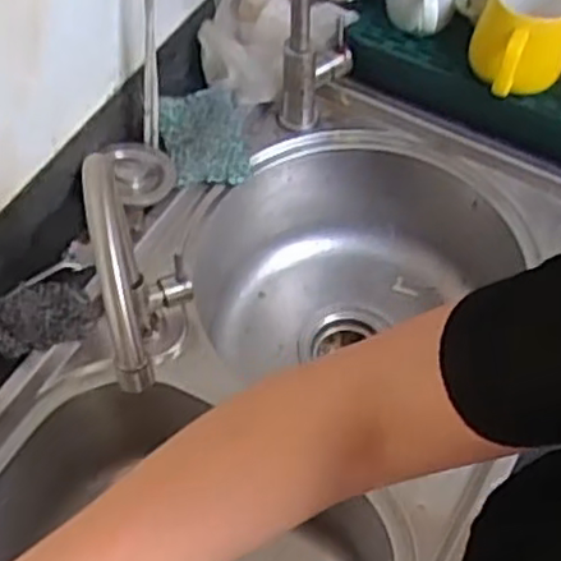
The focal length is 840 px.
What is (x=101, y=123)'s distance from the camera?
823mm

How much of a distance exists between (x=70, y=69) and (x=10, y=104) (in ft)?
0.295

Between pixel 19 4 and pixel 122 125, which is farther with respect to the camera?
pixel 122 125

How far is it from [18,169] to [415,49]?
0.428 meters

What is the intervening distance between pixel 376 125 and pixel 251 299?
0.749 feet

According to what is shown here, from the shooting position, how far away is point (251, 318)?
36.34 inches

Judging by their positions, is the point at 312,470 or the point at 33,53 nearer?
the point at 312,470

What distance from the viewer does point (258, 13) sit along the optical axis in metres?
0.893

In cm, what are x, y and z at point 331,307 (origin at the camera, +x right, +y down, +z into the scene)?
(5.8, 3.1, 95.4)

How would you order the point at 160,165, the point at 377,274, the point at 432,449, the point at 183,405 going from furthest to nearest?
the point at 377,274
the point at 160,165
the point at 183,405
the point at 432,449

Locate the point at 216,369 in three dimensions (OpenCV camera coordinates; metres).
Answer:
(-0.058, 0.082, 0.761)

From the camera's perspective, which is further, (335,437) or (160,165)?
(160,165)

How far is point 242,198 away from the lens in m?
0.877

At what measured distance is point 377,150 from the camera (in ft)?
2.935

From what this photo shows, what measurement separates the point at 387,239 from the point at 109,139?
12.71 inches

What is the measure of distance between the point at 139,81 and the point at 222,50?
0.311ft

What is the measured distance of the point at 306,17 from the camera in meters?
0.801

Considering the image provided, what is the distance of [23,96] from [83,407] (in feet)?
0.877

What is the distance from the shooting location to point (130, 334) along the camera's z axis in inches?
20.02

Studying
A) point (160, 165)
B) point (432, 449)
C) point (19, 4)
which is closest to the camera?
point (432, 449)

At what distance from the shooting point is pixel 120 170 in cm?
80.1

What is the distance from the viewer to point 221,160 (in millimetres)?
840

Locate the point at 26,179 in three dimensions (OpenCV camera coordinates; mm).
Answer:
(-224, -87, 765)
